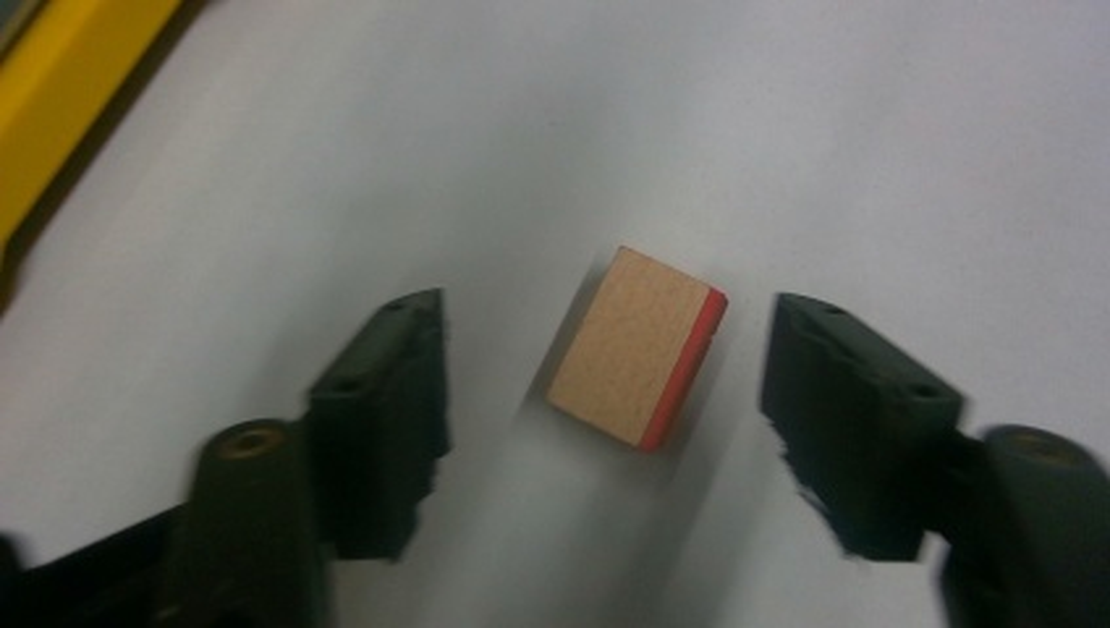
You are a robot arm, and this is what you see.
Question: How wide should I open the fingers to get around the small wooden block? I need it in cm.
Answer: 2.4 cm

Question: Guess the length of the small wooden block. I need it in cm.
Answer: 3.5 cm

